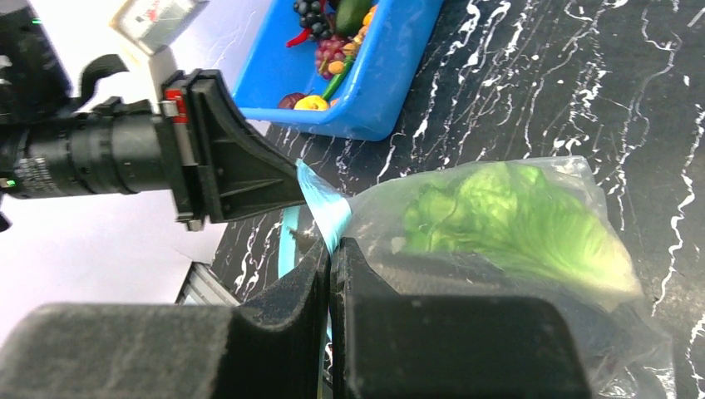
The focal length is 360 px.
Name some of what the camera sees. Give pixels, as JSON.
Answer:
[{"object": "lettuce", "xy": [515, 220]}]

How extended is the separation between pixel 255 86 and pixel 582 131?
19.81 inches

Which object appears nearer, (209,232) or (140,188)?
(140,188)

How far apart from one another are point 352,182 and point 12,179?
0.384 m

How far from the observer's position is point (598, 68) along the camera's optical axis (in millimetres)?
364

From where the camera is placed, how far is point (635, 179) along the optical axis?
31.3 centimetres

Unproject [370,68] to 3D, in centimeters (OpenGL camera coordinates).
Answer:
(2.1, 16.1, -43.0)

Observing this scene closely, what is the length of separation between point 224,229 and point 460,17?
1.907ft

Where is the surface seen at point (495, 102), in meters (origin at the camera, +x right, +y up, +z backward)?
(0.170, 0.120, -0.428)

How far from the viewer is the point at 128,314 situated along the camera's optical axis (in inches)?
1.34

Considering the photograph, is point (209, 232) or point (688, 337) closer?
point (688, 337)

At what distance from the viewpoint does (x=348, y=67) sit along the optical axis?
609 mm

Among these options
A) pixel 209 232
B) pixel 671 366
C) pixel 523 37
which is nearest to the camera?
pixel 671 366

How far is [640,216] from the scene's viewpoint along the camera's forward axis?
30.3cm

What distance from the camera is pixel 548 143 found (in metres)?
0.372

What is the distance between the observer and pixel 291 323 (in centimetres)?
6.0

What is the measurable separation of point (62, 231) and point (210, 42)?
1.383ft

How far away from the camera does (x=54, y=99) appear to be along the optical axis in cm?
21.3
